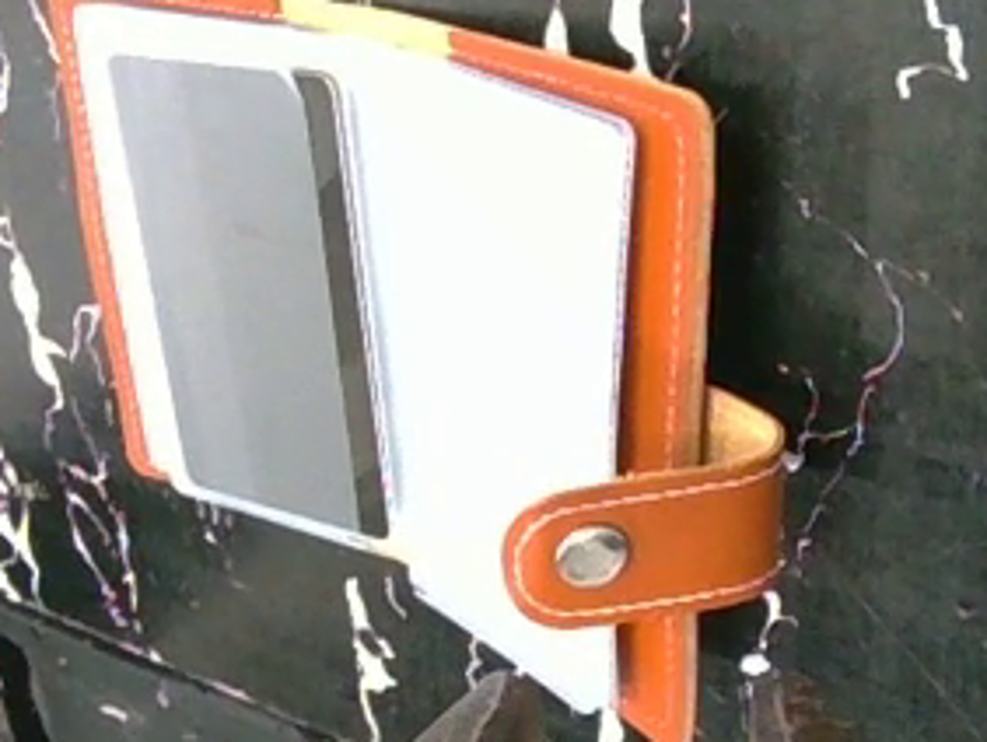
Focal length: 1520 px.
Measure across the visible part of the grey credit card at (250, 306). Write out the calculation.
Actual span ≈ 8.4 cm
Edge pixels: (226, 68), (271, 510)
Apparent span = sqrt((271 - 226)^2 + (510 - 68)^2) = 444 px
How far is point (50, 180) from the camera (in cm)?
31.7
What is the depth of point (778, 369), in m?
0.230
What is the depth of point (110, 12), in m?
0.268
